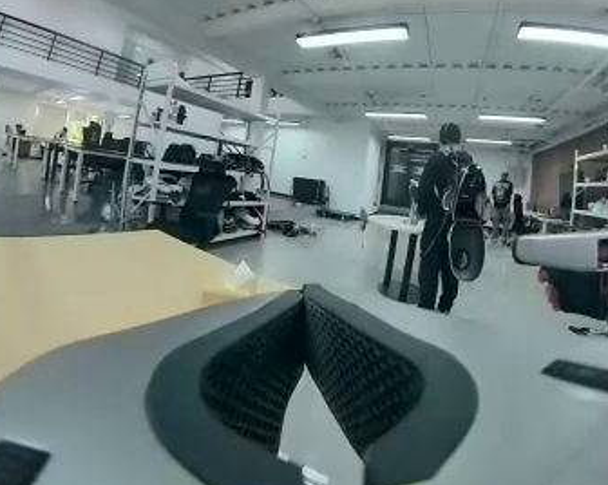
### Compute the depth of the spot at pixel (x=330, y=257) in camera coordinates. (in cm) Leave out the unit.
374.7

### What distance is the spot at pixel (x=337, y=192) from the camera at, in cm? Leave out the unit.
545.9

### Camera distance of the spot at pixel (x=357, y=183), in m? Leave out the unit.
5.235

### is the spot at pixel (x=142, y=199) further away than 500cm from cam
no

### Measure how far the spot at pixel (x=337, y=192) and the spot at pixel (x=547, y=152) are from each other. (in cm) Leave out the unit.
480.7

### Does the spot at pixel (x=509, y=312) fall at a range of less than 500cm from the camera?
yes

